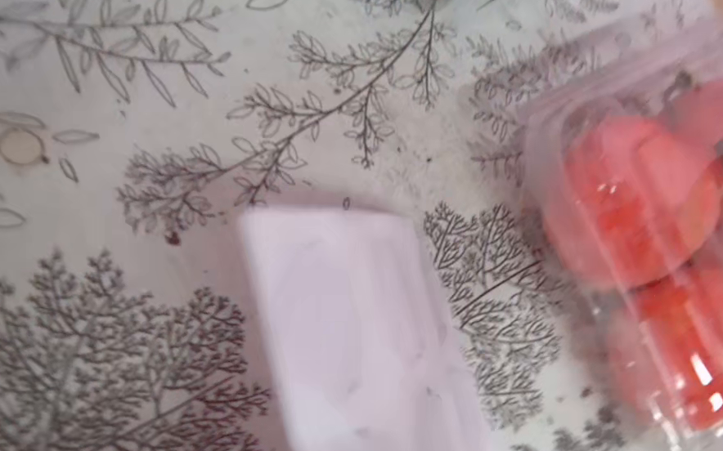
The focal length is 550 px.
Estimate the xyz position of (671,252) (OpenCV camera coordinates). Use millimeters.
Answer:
(74, 6, 122)

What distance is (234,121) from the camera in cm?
13.3

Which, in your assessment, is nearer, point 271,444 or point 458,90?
point 271,444

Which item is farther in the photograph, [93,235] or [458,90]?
[458,90]

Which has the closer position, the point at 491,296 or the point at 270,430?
the point at 270,430

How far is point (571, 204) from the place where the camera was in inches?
5.01

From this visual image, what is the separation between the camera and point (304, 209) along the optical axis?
0.428 feet

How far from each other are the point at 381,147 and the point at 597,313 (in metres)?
0.067

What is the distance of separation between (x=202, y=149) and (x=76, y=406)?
55mm

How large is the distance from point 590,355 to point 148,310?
0.374 feet

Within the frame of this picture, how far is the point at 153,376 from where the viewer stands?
11.2cm

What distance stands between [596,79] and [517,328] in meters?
0.086

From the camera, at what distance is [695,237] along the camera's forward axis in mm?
125

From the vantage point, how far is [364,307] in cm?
12.6

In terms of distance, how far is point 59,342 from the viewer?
0.109 metres

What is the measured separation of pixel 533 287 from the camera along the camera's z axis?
5.80 inches

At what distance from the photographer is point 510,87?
0.538 feet

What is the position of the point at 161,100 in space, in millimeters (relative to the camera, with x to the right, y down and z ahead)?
(-42, -24, 129)

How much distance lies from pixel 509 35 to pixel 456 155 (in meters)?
0.044

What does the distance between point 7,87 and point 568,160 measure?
0.383 ft

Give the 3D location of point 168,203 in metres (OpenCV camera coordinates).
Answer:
(-0.040, -0.003, 0.123)
